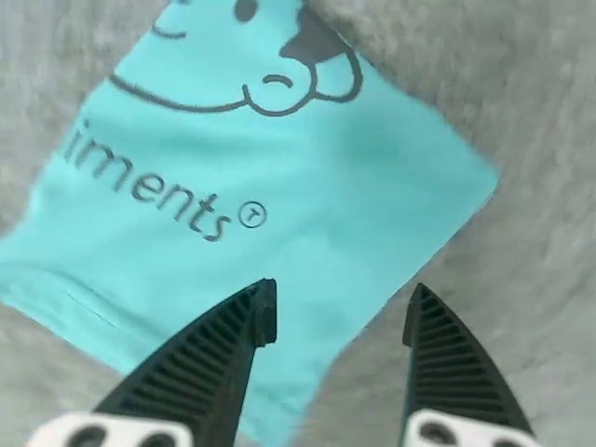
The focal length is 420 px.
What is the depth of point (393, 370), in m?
0.216
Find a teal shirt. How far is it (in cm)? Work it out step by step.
Pixel: (278, 158)
Opposite edges: (111, 365), (361, 57)
Apparent size = sqrt((361 - 111)^2 + (365 - 57)^2) = 397 px
Actual size ≈ 19.0 cm
Depth = focal length * actual size / apparent size = 420 * 19.0 / 397 = 20.1 cm
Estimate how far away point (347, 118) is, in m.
0.191
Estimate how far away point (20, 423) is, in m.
0.215
